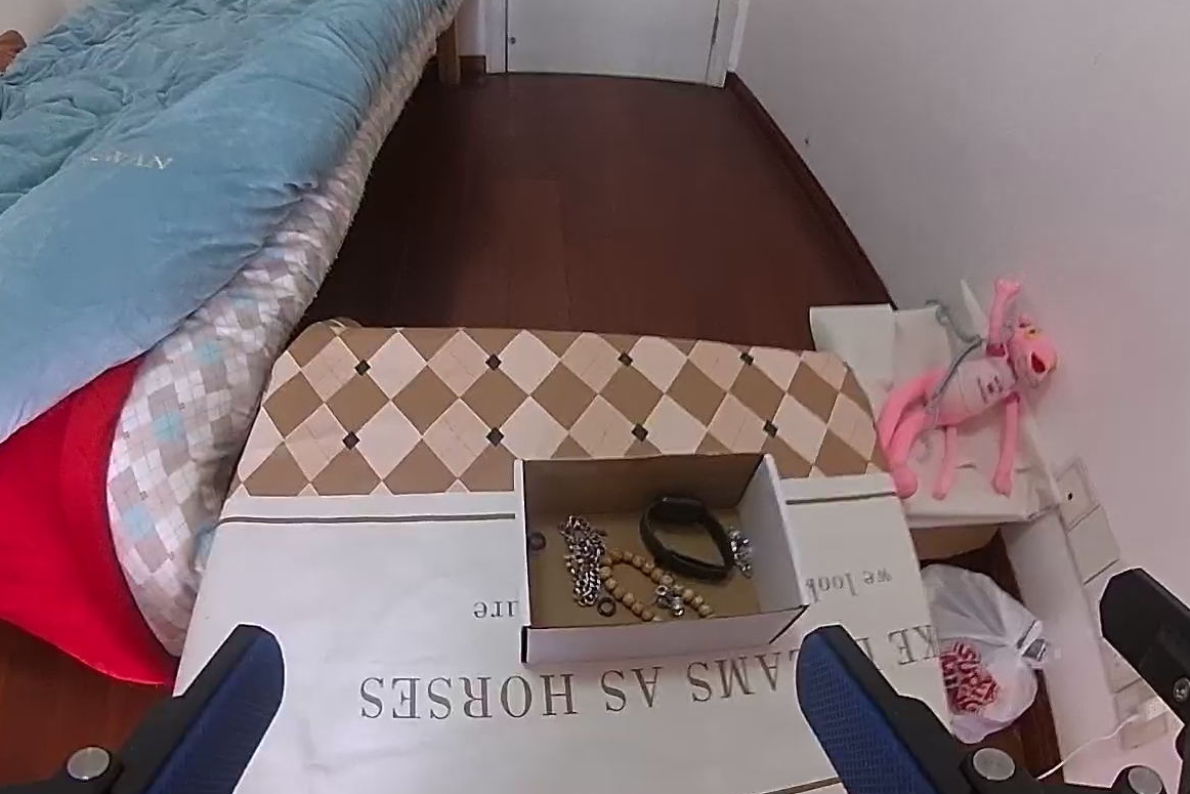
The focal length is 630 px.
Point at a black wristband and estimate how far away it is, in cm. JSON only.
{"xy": [687, 511], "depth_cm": 45.0}
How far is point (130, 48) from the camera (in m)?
0.975
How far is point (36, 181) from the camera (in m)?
0.664
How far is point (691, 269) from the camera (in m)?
1.395
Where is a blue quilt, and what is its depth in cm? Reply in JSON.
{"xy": [45, 230], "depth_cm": 41.8}
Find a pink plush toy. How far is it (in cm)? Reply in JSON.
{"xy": [949, 395], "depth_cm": 83.8}
